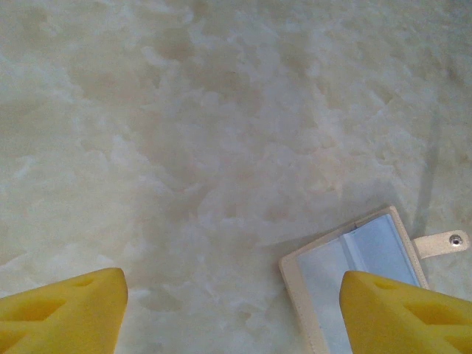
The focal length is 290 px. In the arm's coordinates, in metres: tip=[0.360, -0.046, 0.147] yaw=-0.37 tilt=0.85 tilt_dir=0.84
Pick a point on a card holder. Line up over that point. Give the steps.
Card holder: pixel (374, 245)
Where the gripper would land: (164, 280)
Offset right in the picture ~ 0.194 m
Offset up in the picture ~ 0.032 m
Picture right, in the arm's axes = (cos(yaw), sin(yaw)) = (cos(-0.37), sin(-0.37)) = (0.932, -0.362)
Picture up, in the arm's axes = (-sin(yaw), cos(yaw)) = (0.362, 0.932)
Move = offset right * picture right + offset up * picture up = 0.194 * (0.932, -0.362) + 0.032 * (0.362, 0.932) = (0.192, -0.040) m
Goal = tip + move = (0.360, -0.046) + (0.192, -0.040) = (0.552, -0.086) m
Length of the move = sqrt(0.192**2 + (-0.040)**2) = 0.196 m
Lined up already (within 0.02 m)? 0.196 >= 0.02, so no
